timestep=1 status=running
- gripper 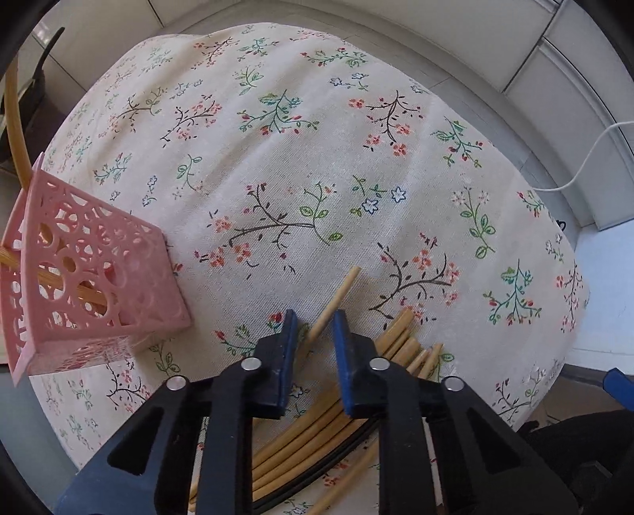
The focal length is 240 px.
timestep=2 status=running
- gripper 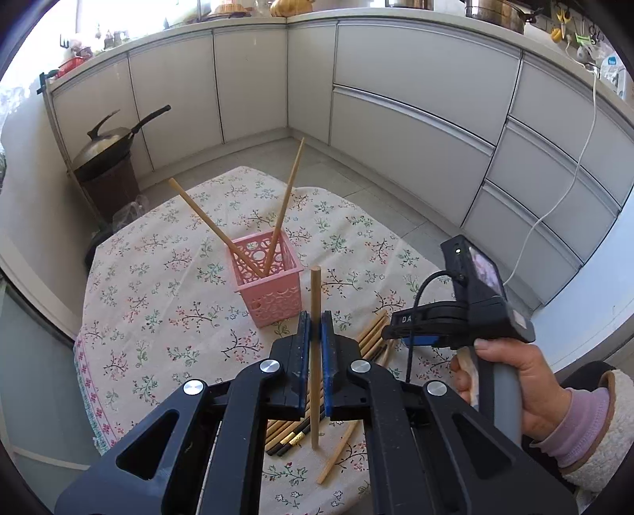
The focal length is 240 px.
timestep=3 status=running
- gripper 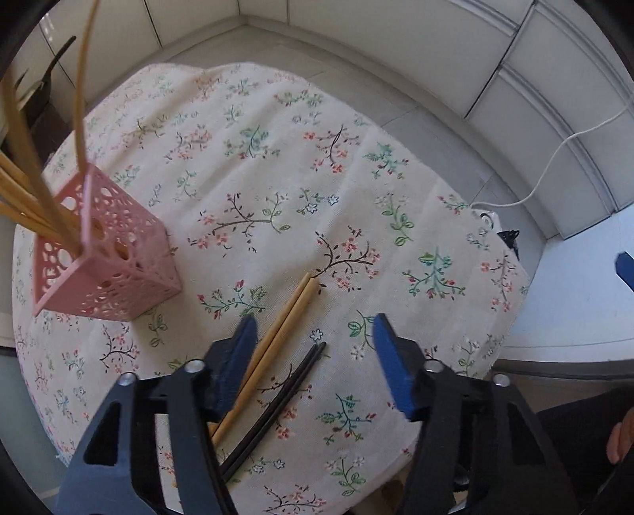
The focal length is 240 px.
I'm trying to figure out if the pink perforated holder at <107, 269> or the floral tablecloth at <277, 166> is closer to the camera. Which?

the pink perforated holder

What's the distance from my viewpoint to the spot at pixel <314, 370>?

about 160 mm

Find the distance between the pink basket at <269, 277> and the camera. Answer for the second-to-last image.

about 250 mm

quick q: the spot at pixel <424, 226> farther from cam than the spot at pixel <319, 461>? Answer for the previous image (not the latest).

yes

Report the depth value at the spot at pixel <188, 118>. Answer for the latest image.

about 220 mm

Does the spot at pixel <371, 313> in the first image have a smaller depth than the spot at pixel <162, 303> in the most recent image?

yes

